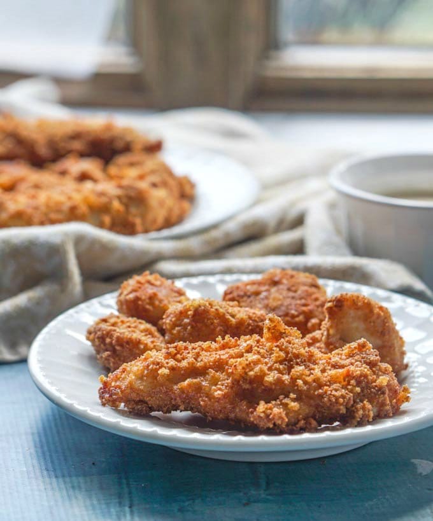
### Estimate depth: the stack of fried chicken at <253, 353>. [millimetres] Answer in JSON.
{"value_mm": 547}

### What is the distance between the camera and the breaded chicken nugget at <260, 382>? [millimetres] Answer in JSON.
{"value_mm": 534}

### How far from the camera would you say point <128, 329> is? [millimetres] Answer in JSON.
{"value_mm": 603}

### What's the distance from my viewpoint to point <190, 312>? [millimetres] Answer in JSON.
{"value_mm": 591}

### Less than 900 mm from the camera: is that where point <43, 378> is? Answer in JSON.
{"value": true}

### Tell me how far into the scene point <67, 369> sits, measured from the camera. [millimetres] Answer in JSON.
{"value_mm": 590}

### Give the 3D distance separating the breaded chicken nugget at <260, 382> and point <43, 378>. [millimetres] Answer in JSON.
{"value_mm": 100}

